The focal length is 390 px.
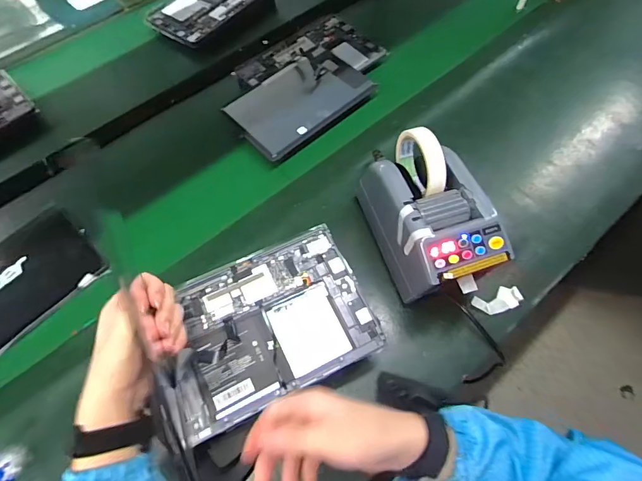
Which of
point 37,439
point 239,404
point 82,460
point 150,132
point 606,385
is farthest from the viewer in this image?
point 606,385

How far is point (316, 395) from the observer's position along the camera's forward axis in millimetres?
350

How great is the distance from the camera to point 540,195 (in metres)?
0.652

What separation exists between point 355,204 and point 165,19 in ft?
2.062

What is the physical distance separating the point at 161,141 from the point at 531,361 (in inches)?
47.40

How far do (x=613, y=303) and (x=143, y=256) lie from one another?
136.0 centimetres

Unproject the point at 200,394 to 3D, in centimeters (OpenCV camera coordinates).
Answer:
(-13.2, 16.9, 42.6)

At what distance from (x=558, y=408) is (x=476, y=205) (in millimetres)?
1049

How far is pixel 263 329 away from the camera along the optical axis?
1.489ft

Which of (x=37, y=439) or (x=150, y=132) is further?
(x=150, y=132)

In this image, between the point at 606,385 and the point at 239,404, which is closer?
the point at 239,404

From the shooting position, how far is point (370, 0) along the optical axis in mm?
1056

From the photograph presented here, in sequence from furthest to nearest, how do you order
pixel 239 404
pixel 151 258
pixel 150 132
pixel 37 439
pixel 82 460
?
pixel 150 132
pixel 151 258
pixel 37 439
pixel 239 404
pixel 82 460

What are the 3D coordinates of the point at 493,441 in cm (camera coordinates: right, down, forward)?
(15.6, 18.2, 35.1)

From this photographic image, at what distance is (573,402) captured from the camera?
117.3 cm

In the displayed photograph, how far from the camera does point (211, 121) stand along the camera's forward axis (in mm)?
758

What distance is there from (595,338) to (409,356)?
0.946 m

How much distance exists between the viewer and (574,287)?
1.306 metres

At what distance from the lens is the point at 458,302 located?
540mm

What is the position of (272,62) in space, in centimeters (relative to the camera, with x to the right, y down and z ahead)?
(-9.5, -35.0, 76.2)

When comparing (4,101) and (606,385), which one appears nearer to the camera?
(4,101)

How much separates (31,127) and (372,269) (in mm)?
706

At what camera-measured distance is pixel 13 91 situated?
0.757 metres
